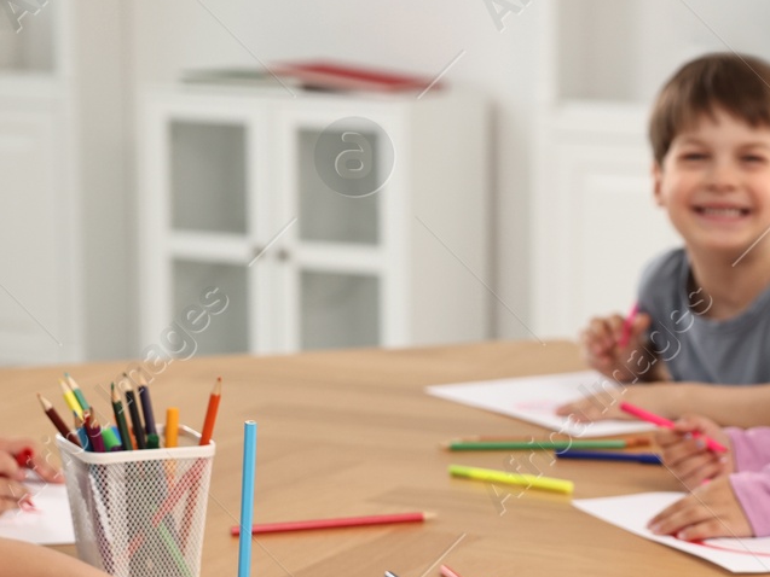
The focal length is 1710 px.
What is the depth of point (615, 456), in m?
1.70
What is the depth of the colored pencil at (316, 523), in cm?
143.6
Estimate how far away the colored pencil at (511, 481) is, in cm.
158.6
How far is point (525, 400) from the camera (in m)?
1.96
